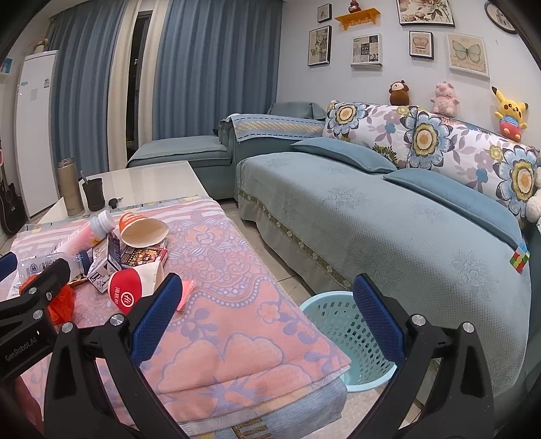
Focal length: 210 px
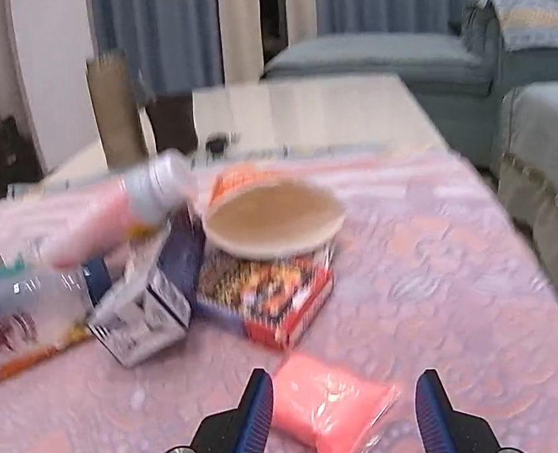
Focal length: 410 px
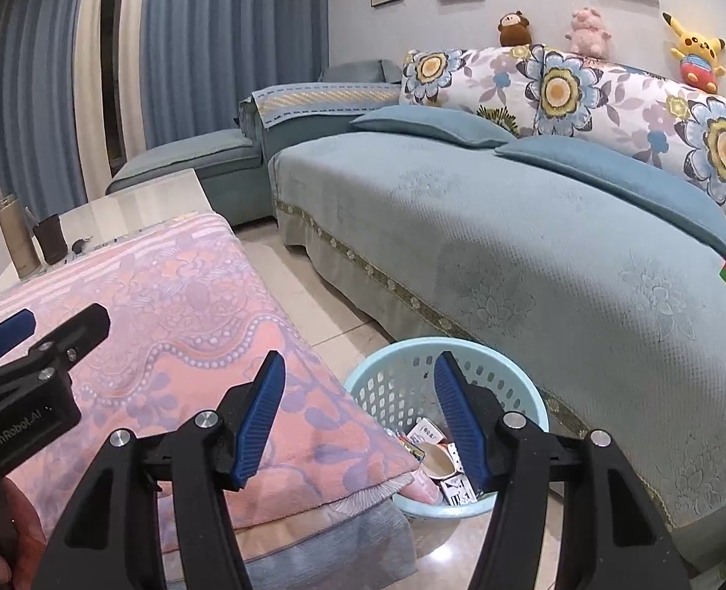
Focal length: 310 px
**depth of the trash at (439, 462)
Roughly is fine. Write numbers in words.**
forty-two centimetres

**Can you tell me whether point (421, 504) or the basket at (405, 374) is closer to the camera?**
point (421, 504)

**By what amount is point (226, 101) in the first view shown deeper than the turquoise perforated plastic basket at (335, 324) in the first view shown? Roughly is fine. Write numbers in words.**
one hundred sixty centimetres

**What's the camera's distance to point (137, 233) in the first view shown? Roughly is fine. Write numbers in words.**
thirty-two centimetres

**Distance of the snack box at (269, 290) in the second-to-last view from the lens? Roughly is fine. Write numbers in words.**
twenty-five centimetres

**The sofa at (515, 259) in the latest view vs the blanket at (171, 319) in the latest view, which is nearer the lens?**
the blanket

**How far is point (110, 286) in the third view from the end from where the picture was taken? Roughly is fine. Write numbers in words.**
twenty-one centimetres

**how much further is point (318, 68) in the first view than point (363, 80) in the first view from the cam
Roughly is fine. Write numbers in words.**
thirty-seven centimetres

